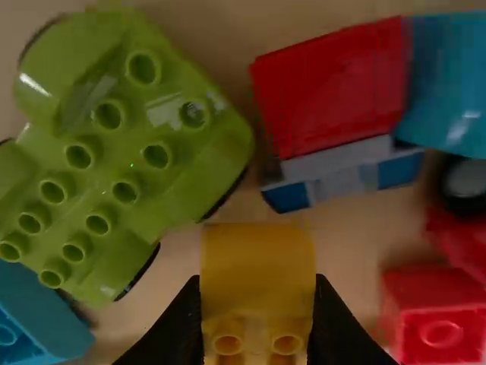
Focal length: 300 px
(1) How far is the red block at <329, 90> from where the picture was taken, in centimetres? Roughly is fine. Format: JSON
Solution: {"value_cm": 7}
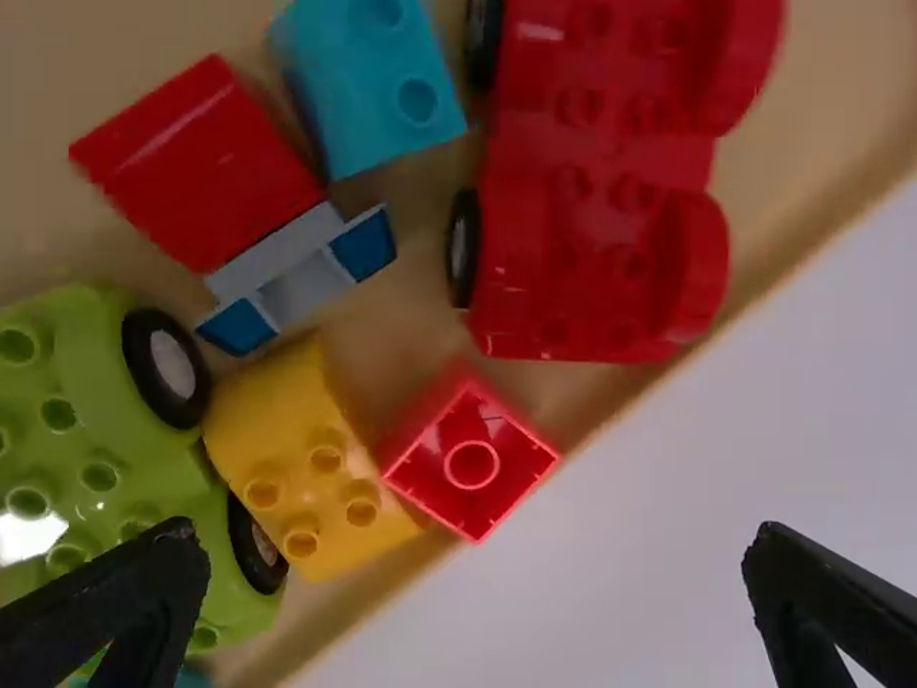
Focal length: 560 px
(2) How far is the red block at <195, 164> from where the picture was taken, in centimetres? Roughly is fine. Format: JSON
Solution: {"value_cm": 11}
